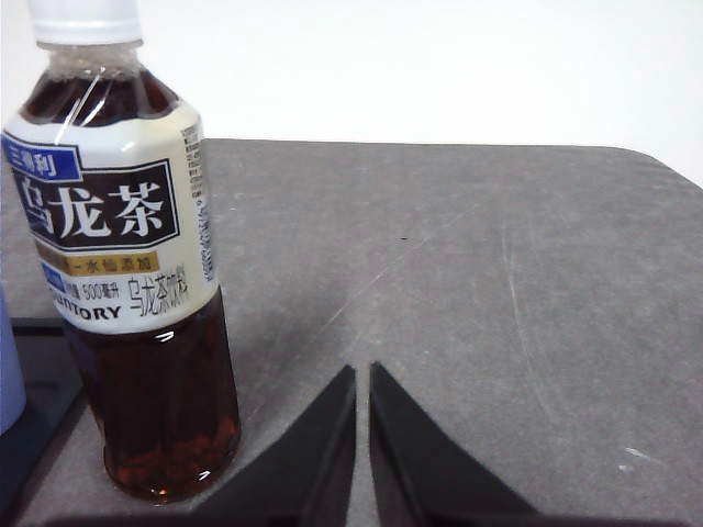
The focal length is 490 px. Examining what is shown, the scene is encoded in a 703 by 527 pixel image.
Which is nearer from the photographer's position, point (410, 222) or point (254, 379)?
point (254, 379)

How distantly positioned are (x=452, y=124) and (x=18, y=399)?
23.39 inches

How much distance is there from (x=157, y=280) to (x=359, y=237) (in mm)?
296

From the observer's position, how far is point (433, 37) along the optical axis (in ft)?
2.087

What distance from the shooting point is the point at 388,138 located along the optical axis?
702mm

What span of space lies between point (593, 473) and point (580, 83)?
56.9 cm

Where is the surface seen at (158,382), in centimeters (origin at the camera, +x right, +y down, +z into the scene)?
(-7.9, 4.7, 19.5)

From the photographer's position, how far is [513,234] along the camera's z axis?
47.6cm

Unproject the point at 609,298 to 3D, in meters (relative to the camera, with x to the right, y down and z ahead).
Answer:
(0.195, 0.028, 0.391)

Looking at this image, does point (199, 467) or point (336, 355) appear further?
point (336, 355)

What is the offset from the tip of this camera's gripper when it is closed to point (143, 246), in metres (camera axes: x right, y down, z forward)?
(-0.073, -0.035, 0.041)

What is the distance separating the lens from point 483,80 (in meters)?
0.664

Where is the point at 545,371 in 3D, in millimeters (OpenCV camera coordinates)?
(117, 69, 315)

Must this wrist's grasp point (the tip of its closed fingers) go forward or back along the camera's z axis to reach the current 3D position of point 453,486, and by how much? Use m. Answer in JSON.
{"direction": "back", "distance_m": 0.052}

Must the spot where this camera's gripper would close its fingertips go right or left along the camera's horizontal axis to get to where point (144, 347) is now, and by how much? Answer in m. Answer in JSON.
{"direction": "left", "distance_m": 0.081}

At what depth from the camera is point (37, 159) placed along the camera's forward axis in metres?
0.147

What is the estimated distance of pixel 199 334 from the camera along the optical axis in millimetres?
197

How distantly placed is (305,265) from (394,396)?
0.317 meters

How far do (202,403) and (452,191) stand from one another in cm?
41.5

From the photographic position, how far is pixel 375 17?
62.2cm

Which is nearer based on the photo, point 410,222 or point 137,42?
point 137,42

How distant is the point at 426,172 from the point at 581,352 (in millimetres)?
335

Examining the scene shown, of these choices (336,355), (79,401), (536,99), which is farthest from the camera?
(536,99)

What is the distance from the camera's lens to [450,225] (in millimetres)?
487

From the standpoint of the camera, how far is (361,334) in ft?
1.113

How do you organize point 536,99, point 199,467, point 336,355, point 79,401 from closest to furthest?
1. point 199,467
2. point 79,401
3. point 336,355
4. point 536,99

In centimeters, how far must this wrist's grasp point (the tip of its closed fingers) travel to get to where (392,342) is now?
21.3
